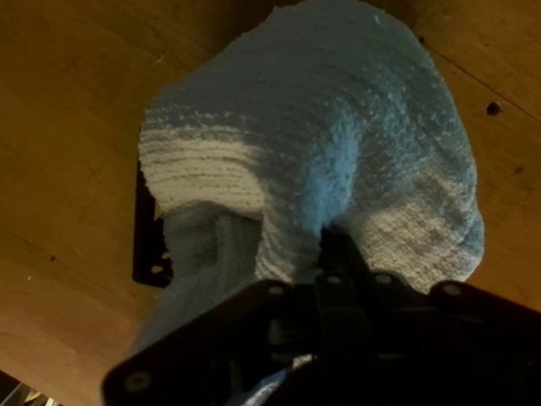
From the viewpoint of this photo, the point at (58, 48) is 303 mm away.
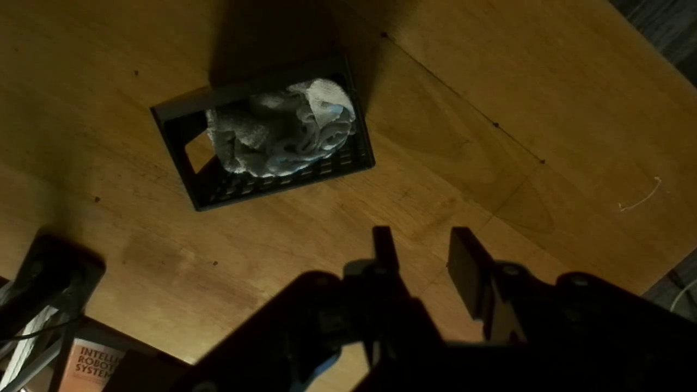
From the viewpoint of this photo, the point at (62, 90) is 380 mm away.
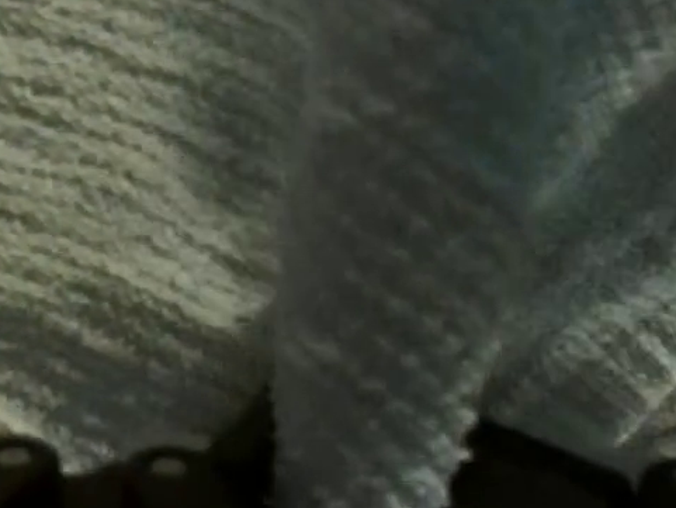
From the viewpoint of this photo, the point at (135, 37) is 151 mm away.
